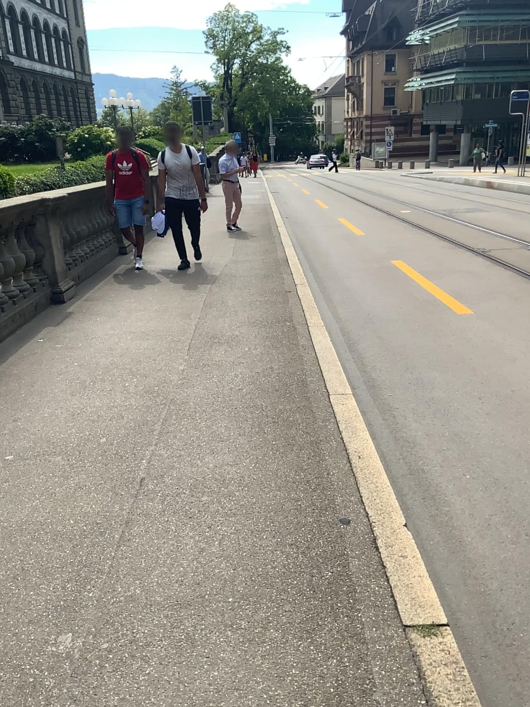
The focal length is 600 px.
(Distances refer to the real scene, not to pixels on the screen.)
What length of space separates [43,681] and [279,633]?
70 cm

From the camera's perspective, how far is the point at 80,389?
3850 mm

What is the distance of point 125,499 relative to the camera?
2634mm

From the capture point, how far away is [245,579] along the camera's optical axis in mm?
2147

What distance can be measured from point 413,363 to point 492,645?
8.84 feet

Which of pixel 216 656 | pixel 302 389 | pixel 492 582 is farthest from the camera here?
pixel 302 389

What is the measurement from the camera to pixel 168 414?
348 cm

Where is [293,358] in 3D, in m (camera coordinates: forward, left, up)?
(4.48, -0.21, -0.03)

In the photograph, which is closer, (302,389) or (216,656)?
(216,656)

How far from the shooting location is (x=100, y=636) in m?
1.90

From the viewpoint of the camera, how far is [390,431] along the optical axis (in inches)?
138

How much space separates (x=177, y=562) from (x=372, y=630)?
2.45ft

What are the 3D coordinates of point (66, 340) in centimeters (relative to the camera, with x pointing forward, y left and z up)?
(479, 158, 10)

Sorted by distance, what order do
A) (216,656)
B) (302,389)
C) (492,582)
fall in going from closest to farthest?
(216,656) → (492,582) → (302,389)

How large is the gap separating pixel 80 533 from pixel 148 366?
76.5 inches

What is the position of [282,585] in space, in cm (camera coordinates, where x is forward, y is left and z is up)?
(212, -6, -81)

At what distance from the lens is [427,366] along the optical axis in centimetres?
442

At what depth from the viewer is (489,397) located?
12.6 feet

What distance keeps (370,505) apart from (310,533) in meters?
0.33

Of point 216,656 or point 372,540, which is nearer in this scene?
point 216,656

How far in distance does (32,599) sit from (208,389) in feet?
6.35

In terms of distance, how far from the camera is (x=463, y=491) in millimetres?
2833
